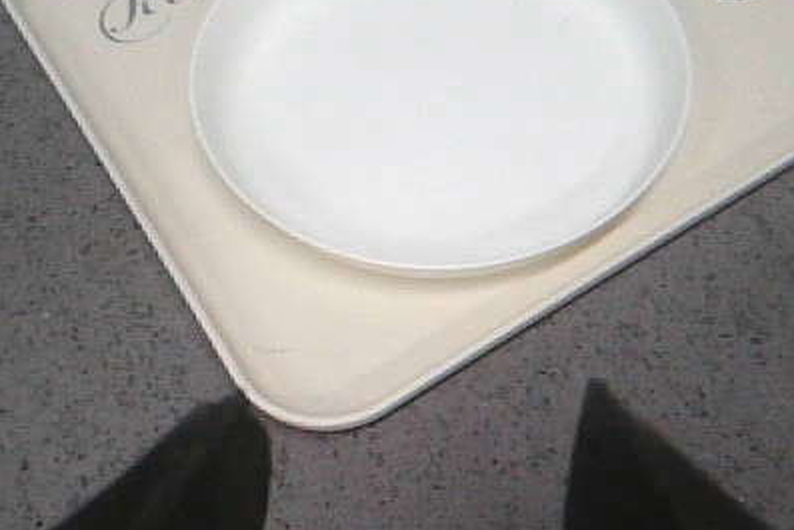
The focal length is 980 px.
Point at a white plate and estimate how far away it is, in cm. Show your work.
Location: (443, 83)
Endpoints: (193, 86), (689, 86)
Apparent size = 689 − 193 = 496 px
True size ≈ 18.1 cm
Depth = focal length × true size ÷ apparent size = 980 × 18.1 ÷ 496 = 35.8 cm
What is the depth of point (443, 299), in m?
0.33
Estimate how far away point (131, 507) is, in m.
0.09
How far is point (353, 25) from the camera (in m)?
0.40
